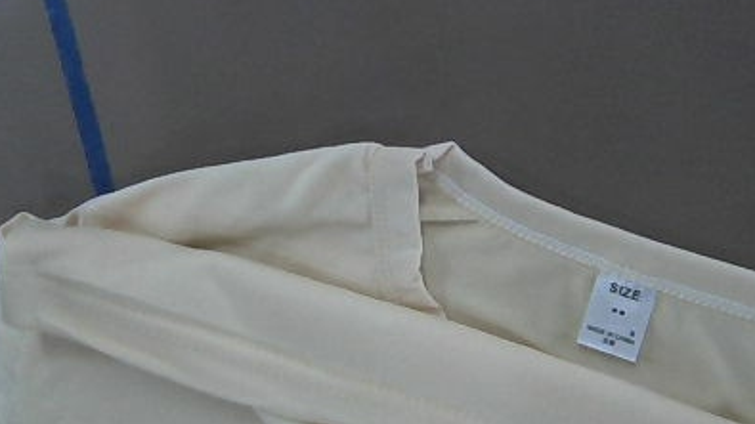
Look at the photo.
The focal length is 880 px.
Query: Teleop here, how wide is the label so I can set the jaws? (in millimetres) Number only.
Result: 21
